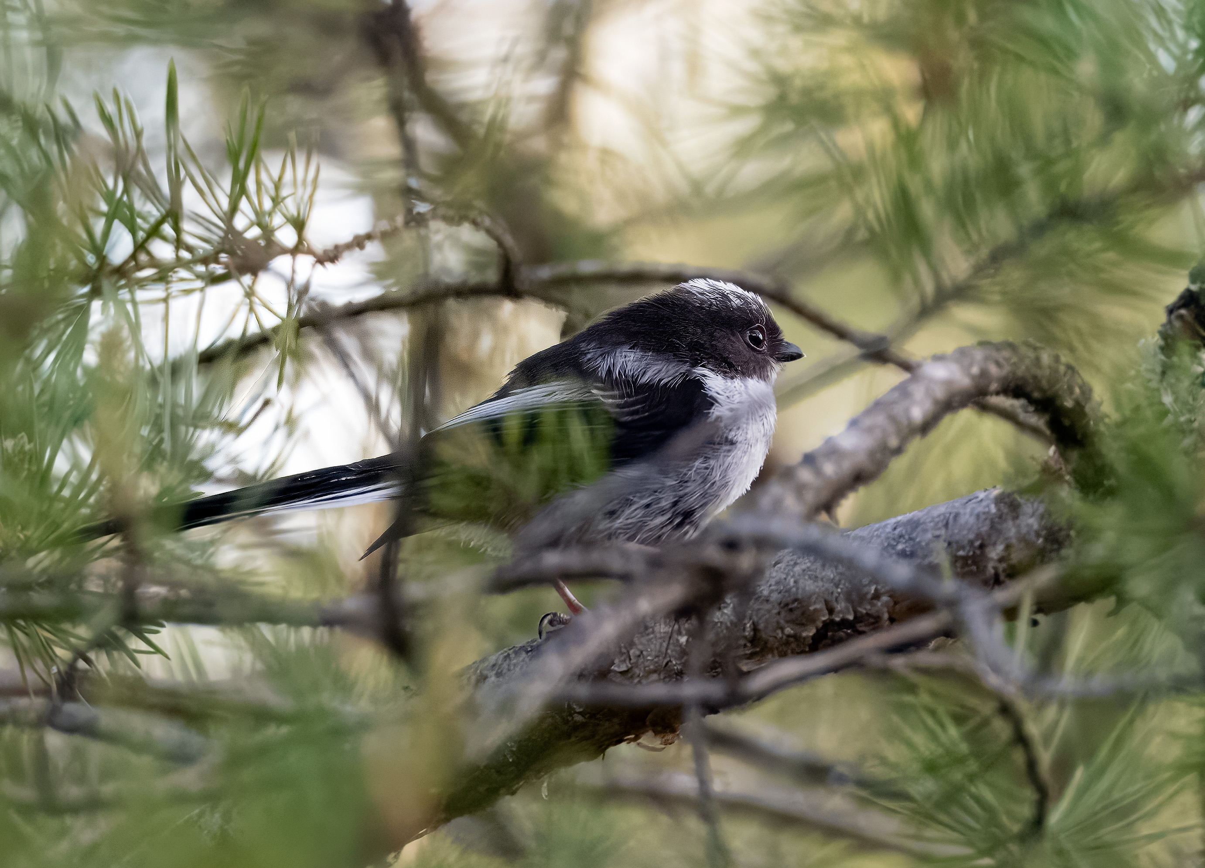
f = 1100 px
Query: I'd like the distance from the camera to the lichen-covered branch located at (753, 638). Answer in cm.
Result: 19.0 centimeters
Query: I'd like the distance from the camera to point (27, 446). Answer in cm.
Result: 12.2 centimeters
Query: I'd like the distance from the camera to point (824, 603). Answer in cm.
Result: 18.6 centimeters
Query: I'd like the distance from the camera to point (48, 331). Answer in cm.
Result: 12.6 centimeters
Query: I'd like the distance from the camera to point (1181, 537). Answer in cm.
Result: 11.4 centimeters
